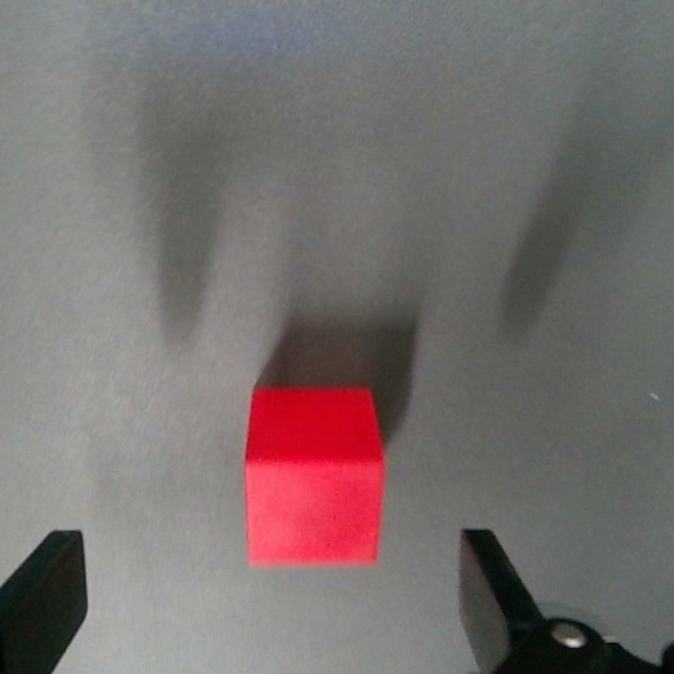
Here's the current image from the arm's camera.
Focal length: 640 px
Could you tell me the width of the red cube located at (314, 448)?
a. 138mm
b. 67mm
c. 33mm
c
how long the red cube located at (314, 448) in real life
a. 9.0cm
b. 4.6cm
b
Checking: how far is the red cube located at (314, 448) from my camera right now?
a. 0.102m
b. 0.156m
b
